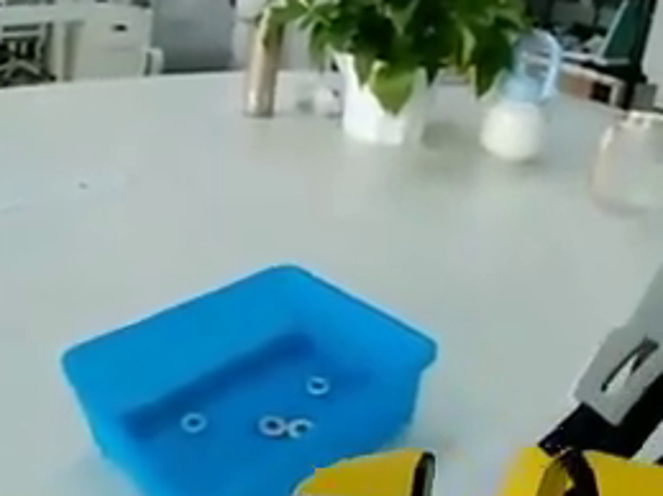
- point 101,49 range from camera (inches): 93
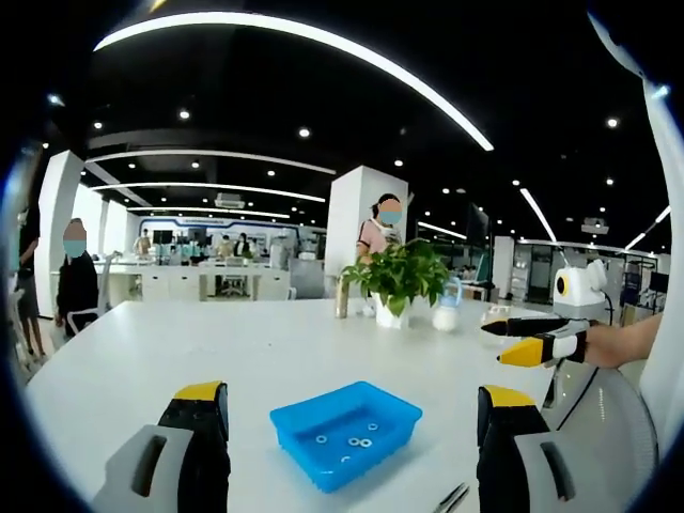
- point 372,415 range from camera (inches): 12
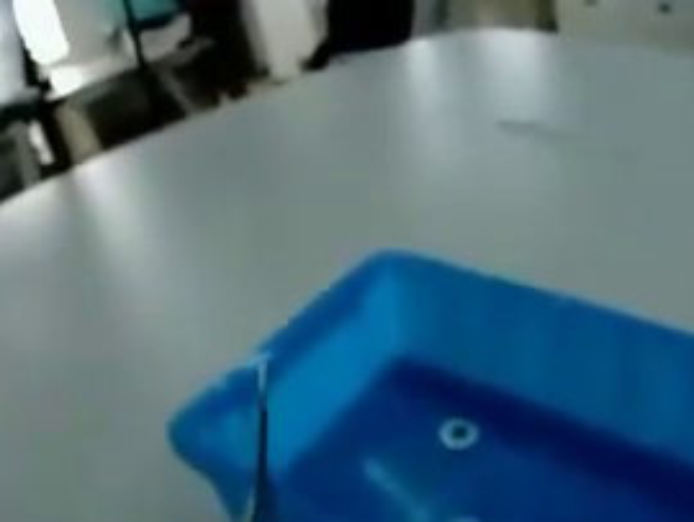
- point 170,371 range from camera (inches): 11
